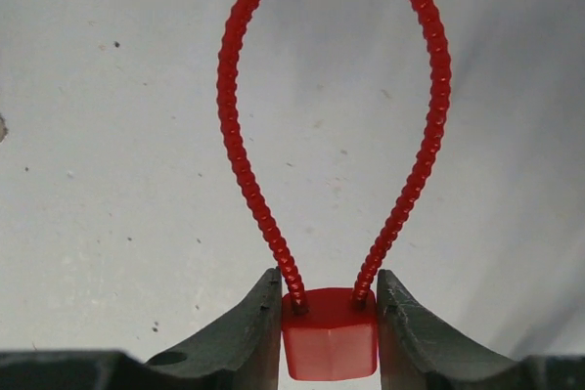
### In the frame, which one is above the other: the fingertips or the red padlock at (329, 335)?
the fingertips

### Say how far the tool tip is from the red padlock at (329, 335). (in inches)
0.7 in

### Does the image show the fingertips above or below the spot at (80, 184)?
below

